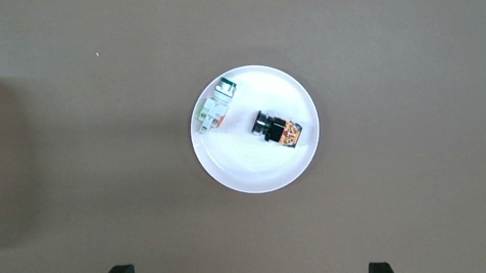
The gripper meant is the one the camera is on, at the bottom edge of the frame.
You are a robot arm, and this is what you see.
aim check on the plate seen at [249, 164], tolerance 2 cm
No
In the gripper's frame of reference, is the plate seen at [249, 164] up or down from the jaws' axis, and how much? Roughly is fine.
4 cm down.
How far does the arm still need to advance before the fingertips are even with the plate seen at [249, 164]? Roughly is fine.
About 42 cm.
